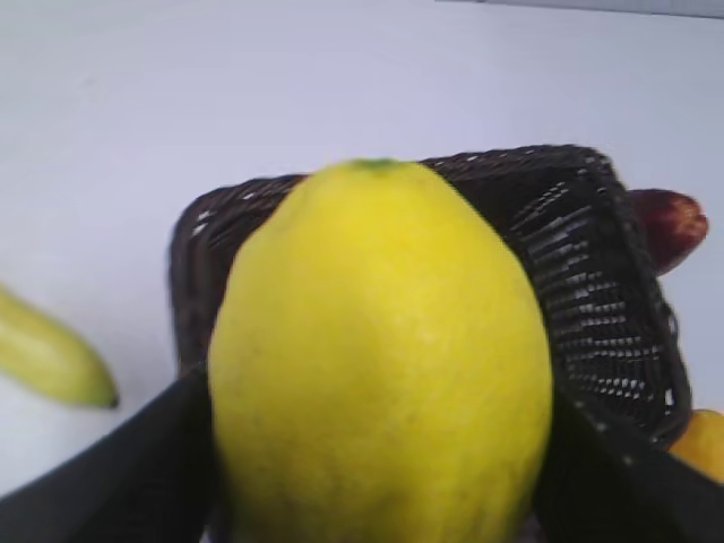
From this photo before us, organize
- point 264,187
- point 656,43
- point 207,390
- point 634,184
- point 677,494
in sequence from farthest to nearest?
point 656,43 > point 634,184 > point 264,187 > point 207,390 > point 677,494

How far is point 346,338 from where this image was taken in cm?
7.7

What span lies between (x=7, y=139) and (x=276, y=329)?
1.030 ft

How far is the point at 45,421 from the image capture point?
11.35 inches

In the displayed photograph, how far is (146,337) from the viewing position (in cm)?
31.7

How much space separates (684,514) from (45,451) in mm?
304

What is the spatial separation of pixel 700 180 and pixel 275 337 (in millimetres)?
571

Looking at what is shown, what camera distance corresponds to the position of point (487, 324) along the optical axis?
3.25 inches

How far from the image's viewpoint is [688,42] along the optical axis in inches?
23.43

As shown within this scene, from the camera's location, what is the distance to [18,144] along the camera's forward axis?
32.0 cm

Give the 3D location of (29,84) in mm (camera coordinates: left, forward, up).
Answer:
(198, 331, 102)

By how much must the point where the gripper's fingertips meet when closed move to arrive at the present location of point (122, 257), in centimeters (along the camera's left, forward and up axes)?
(14.3, 20.4, 3.2)

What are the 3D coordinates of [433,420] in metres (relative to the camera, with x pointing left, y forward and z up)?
(-0.009, 0.077, -0.023)

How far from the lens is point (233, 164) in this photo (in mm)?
365

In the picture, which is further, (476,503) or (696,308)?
(696,308)

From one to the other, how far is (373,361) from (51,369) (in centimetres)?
26.2

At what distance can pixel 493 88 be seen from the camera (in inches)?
18.45

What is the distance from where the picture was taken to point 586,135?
49.5 cm

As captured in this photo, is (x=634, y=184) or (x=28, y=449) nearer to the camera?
(x=28, y=449)

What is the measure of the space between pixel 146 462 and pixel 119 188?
288 millimetres

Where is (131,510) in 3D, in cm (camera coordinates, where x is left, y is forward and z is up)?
(3.1, 7.4, -3.4)

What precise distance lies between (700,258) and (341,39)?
0.365 metres

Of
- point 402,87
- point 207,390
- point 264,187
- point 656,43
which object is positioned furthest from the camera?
point 656,43

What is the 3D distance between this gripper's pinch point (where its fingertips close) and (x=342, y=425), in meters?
0.044

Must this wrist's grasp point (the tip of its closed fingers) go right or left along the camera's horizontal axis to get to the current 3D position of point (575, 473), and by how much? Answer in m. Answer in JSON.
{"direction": "right", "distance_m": 0.032}

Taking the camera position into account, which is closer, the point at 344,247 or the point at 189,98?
the point at 344,247

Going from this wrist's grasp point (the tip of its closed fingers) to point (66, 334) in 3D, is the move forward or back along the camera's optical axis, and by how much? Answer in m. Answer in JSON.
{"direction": "forward", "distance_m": 0.172}
